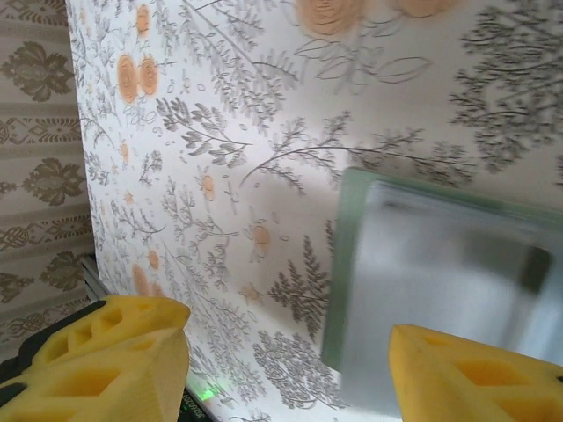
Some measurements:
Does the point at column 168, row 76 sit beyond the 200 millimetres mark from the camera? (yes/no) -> Yes
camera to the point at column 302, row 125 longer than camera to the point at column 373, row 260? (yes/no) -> Yes
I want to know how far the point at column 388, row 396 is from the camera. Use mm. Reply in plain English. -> It's 154 millimetres away.
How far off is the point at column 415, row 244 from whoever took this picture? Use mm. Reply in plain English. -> Approximately 125 millimetres.
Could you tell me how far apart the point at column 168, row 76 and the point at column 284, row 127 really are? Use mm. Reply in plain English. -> I get 120 millimetres.
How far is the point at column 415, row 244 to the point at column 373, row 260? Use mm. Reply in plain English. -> Roughly 21 millimetres.
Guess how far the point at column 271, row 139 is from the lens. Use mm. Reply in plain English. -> Approximately 182 millimetres.
